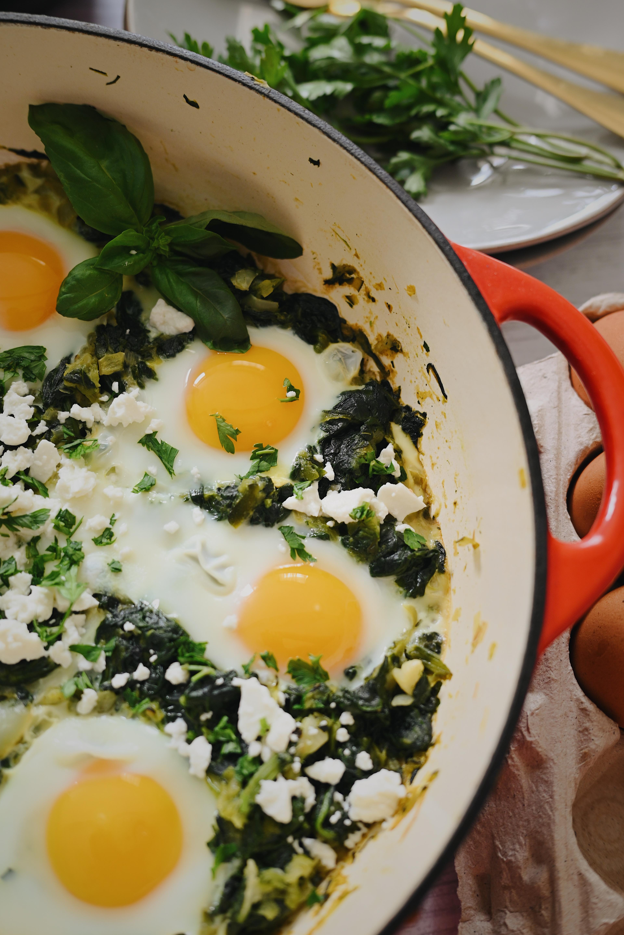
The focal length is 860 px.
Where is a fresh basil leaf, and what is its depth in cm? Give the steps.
Location: (97, 165)
Edges: (48, 104), (142, 225)
Size in pixels = √((142 − 48)² + (225 − 104)²) = 153 px
Physical size ≈ 5.0 cm
Distance from the camera = focal length × physical size ÷ size in pixels = 860 × 5.0 ÷ 153 = 28.1 cm
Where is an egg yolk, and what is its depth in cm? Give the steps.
Location: (113, 838)
Edges: (58, 877), (171, 799)
Size in pixels = √((171 − 58)² + (877 − 799)²) = 137 px
Physical size ≈ 4.0 cm
Distance from the camera = focal length × physical size ÷ size in pixels = 860 × 4.0 ÷ 137 = 25.1 cm
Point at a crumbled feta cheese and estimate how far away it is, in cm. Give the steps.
Location: (254, 708)
Edges: (253, 678), (254, 740)
Size in pixels = √((254 − 253)² + (740 − 678)²) = 62 px
Physical size ≈ 1.8 cm
Distance from the camera = focal length × physical size ÷ size in pixels = 860 × 1.8 ÷ 62 = 25.0 cm
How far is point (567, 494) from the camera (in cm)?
31.8
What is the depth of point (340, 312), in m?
0.31
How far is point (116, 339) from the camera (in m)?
0.30
